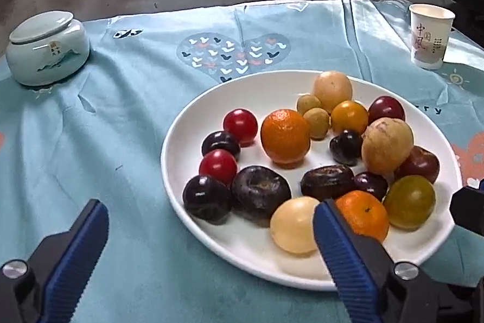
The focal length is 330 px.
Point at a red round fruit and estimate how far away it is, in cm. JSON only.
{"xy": [216, 163], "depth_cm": 25.3}
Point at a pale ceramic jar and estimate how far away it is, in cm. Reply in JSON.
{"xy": [48, 48], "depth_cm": 42.8}
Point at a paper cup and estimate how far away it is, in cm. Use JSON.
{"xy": [431, 21], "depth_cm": 37.0}
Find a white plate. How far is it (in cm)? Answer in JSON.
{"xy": [243, 244], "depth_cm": 21.8}
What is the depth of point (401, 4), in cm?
59.1
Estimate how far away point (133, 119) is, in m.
0.365
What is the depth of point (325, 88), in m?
0.328
